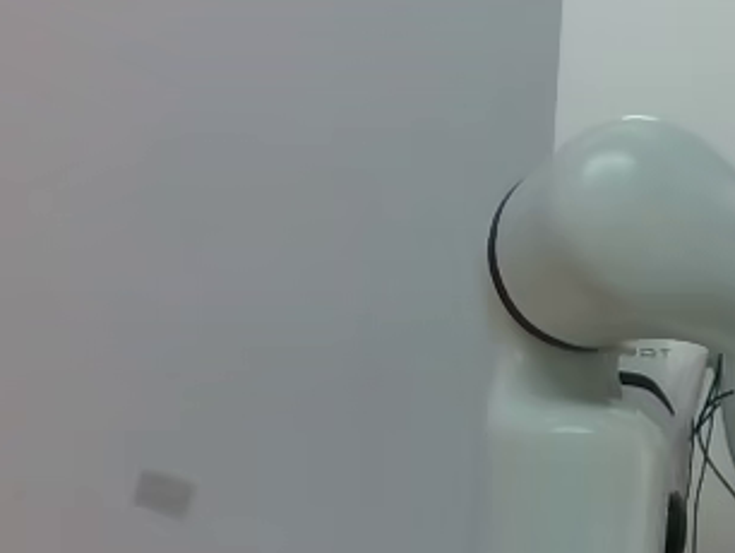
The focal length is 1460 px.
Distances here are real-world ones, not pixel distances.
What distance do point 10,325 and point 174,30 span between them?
0.184m

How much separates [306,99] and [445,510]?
24.0 cm

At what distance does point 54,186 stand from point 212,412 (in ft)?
0.490

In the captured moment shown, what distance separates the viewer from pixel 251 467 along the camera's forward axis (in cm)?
81.1

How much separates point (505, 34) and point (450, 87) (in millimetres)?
42

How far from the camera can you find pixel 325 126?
81.9 centimetres

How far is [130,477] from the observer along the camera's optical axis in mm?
813

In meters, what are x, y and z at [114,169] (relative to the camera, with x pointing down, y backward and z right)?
(-0.058, -0.821, -0.138)

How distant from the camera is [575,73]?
2.852 meters

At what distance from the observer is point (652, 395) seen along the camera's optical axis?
2.391 metres

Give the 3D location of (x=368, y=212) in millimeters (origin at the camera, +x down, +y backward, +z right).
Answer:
(-35, -816, 1)

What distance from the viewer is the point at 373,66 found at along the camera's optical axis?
2.689 ft

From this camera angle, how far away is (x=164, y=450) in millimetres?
813

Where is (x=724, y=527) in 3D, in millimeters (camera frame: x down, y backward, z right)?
(490, -2801, 697)

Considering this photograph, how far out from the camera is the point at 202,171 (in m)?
0.820

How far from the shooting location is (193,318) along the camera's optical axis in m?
0.816

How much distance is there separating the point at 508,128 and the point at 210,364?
21.0 cm

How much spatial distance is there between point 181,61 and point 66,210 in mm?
103
